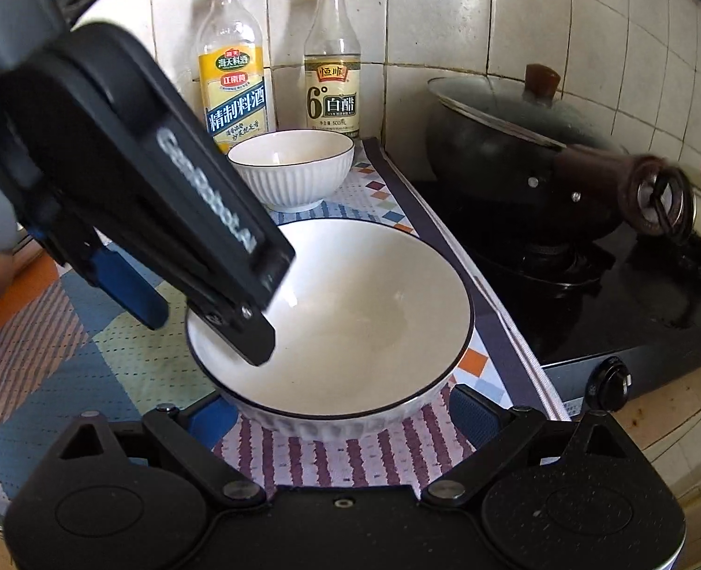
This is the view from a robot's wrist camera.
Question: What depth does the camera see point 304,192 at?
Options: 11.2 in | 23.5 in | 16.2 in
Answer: 11.2 in

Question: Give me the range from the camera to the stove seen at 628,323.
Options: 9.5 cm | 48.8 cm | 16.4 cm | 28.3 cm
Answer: 28.3 cm

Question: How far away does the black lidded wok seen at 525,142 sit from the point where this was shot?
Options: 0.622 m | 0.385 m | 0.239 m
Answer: 0.239 m

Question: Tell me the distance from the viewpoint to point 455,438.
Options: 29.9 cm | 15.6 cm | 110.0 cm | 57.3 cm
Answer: 15.6 cm

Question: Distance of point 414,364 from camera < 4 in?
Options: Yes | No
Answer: No

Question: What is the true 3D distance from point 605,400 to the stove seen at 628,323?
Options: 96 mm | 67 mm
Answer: 96 mm

